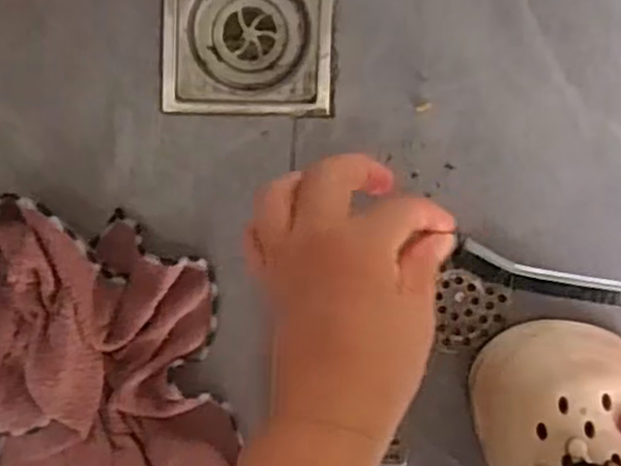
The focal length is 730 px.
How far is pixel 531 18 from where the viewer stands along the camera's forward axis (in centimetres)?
41.5

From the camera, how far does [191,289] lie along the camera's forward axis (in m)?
0.424

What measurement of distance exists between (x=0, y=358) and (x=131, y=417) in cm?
8.3

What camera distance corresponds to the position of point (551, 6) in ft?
1.359

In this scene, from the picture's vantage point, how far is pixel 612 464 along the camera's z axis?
383 millimetres

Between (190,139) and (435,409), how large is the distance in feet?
0.710

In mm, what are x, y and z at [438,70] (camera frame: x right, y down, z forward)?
(73, -94, 418)

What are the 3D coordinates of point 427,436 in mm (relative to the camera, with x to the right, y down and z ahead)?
(69, 120, 448)

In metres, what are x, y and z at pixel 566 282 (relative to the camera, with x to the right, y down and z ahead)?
(0.124, 0.023, 0.362)

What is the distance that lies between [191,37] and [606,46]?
238 mm

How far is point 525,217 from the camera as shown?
1.394 ft

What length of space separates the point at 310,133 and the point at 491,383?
0.171 meters

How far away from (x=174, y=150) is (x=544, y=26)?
0.736 ft

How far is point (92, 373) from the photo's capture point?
41.5 centimetres

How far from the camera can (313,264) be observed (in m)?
0.299

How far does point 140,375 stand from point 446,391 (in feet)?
0.589

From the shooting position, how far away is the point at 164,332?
42.4 centimetres

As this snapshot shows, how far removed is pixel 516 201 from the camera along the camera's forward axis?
1.394ft
